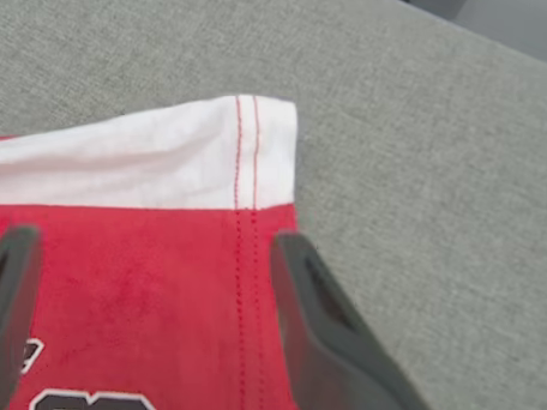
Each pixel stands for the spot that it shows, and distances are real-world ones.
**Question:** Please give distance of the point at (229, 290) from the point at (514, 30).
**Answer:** 457 millimetres

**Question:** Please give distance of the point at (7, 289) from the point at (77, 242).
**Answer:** 80 millimetres

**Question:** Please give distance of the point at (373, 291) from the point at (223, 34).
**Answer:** 105 millimetres

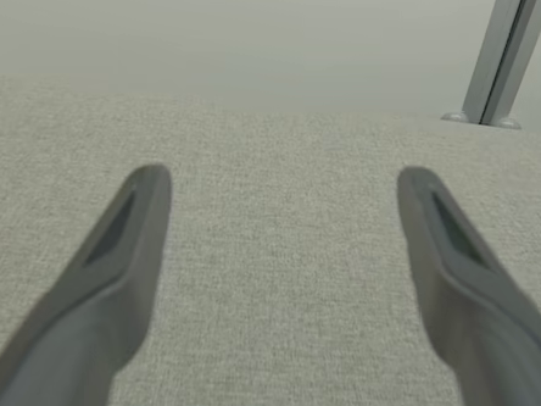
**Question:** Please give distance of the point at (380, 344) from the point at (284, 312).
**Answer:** 42 millimetres

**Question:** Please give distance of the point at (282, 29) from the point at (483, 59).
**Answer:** 251 millimetres

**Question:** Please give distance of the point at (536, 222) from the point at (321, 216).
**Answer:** 125 millimetres

